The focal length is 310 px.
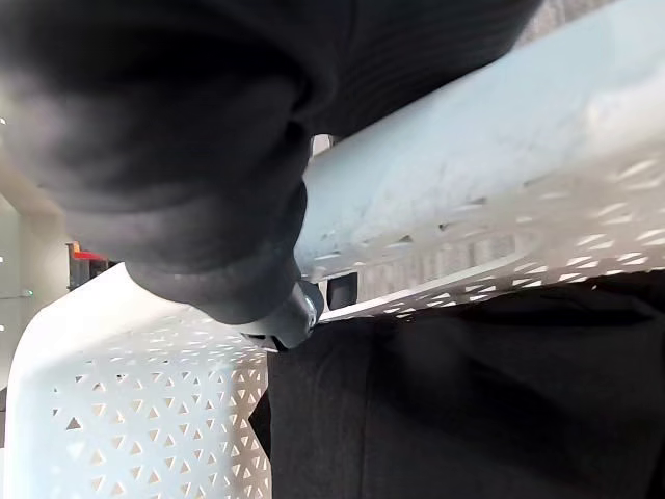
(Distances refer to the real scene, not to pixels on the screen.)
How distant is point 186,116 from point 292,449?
0.644 ft

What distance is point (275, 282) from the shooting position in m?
0.073

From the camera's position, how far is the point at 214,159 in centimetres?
4.5

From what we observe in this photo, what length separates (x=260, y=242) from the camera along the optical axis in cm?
6.1

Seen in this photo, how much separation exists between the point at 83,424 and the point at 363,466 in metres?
0.150

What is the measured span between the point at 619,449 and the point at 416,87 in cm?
17.4

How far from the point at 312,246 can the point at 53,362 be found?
0.526 ft

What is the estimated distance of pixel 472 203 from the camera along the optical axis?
0.067 m

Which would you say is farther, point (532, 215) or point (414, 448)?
point (414, 448)

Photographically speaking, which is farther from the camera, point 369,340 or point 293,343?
point 369,340

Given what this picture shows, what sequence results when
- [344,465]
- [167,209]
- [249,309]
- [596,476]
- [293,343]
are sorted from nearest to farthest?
1. [167,209]
2. [249,309]
3. [293,343]
4. [596,476]
5. [344,465]

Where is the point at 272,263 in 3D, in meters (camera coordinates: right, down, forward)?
(-0.011, 0.000, 0.068)

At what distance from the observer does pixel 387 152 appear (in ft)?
0.233

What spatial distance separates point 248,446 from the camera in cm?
24.1

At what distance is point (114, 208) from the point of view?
48 mm

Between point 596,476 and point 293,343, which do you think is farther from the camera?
point 596,476

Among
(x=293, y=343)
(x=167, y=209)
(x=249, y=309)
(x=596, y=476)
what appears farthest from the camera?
(x=596, y=476)

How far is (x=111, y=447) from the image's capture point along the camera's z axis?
17.6 cm

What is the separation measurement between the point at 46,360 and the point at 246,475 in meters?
0.156

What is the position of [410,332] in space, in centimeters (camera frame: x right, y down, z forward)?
(5.1, 4.2, 18.7)

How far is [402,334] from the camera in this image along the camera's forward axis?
0.188m

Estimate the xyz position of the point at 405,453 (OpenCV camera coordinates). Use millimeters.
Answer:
(41, 96, 158)

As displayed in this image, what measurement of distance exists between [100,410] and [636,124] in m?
0.237
